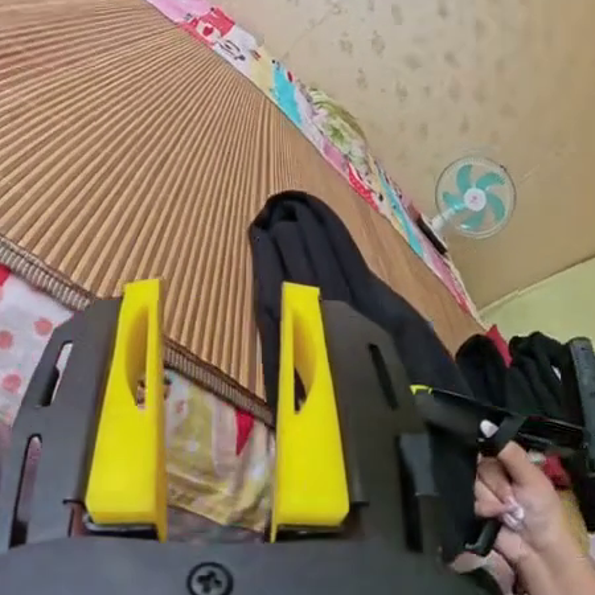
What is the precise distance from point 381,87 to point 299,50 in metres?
0.372

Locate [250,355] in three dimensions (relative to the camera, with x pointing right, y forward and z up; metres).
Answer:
(-0.034, 0.276, -0.043)

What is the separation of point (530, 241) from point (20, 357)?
7.552ft

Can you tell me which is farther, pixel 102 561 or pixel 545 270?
pixel 545 270

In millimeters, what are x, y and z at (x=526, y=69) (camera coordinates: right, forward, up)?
(1075, 1356, 991)

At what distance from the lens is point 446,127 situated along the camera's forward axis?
1.541m

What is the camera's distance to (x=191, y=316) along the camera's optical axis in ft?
0.805

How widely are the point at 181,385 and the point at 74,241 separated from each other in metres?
0.111

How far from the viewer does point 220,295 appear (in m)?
0.286

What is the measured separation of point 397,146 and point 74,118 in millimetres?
1562

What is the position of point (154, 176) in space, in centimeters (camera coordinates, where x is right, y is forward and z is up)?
(-12.6, 30.9, 10.9)

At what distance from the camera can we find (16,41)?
0.842ft

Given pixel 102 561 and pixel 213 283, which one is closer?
pixel 102 561

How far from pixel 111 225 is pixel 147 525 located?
221 mm

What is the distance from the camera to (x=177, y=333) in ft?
0.739

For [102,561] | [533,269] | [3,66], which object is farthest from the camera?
[533,269]

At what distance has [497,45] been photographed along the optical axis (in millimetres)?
1298

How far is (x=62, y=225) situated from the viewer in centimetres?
19.8

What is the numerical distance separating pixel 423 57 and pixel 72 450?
5.723 feet

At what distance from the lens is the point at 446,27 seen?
126.5 centimetres

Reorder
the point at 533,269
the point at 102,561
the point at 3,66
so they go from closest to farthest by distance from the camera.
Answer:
the point at 102,561 < the point at 3,66 < the point at 533,269

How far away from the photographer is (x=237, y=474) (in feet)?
0.748

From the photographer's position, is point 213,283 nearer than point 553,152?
Yes
